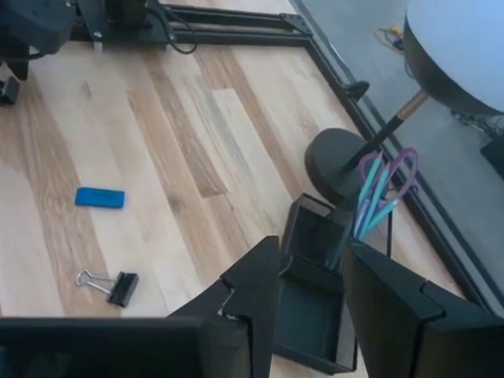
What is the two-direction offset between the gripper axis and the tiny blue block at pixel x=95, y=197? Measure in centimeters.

22.0 centimeters left and 8.5 centimeters down.

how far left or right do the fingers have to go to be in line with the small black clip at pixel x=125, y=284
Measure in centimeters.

17.1 centimeters left.

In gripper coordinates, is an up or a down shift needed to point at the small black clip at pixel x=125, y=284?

Down.

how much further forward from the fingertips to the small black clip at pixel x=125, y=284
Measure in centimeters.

About 20.0 centimeters.

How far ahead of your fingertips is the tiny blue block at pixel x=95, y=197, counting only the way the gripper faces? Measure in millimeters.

About 261 millimeters.

